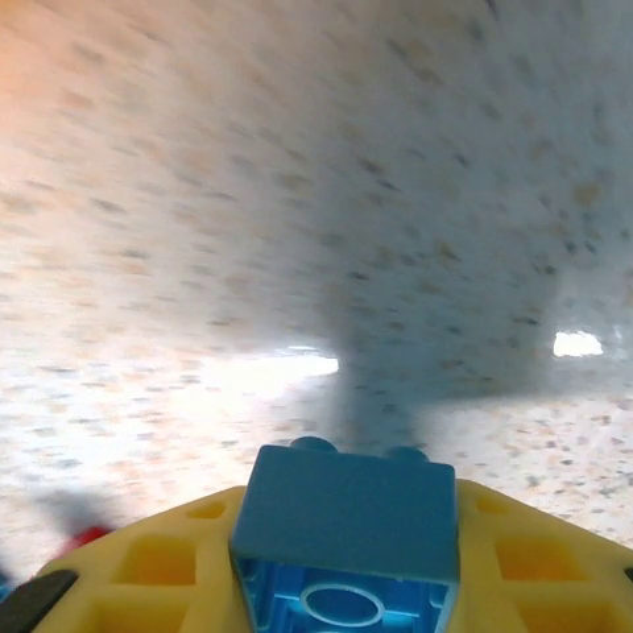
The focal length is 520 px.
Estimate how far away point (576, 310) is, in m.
0.091
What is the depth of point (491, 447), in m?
0.110
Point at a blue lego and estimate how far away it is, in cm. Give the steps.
Location: (344, 540)
Edges: (232, 535), (456, 535)
Span in pixels = 456 − 232 = 224 px
Physical span ≈ 3.1 cm
Distance = focal length × physical span ÷ span in pixels = 520 × 3.1 ÷ 224 = 7.2 cm
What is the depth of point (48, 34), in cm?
8.8
